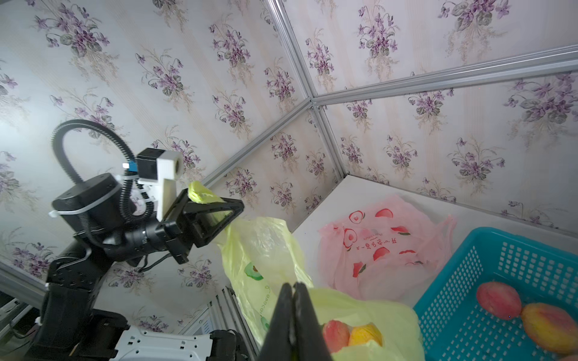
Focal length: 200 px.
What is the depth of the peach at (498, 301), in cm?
37.6
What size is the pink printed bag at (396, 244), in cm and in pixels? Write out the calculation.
True span ≈ 40.3 cm
Edge pixels: (324, 280), (451, 217)
Apparent span = √((451 - 324)² + (280 - 217)²) = 142 px
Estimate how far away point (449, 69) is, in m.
0.48
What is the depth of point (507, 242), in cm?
42.7
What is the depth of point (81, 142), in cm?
53.6
